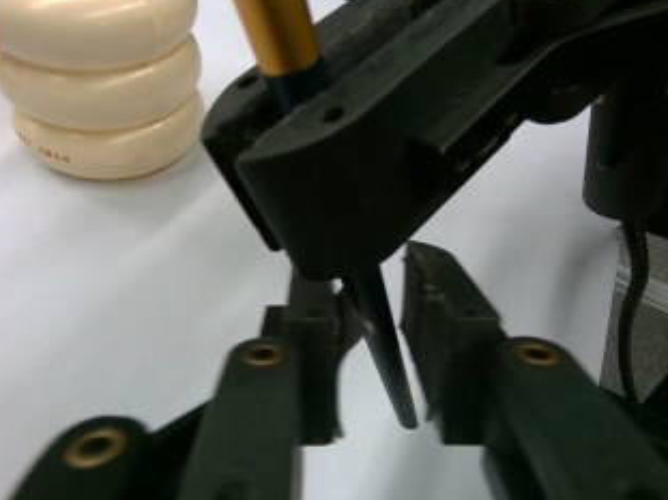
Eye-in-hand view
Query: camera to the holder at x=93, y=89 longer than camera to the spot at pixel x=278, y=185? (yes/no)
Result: Yes
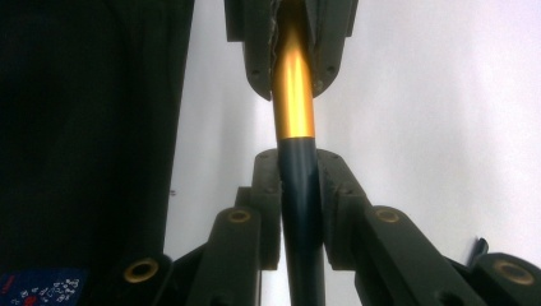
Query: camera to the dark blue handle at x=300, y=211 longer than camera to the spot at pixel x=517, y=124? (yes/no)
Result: No
